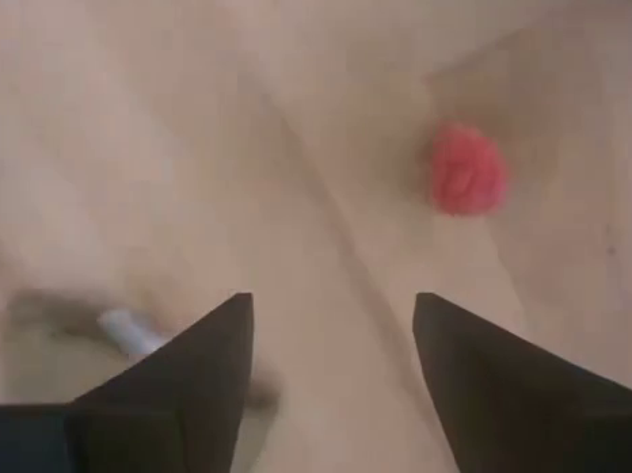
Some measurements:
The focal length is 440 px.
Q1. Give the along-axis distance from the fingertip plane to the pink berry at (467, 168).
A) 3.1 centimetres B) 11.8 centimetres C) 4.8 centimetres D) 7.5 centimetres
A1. C)

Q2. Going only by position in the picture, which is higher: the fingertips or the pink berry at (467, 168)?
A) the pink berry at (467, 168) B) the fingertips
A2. A)

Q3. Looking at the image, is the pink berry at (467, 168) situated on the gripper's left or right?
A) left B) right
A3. B)

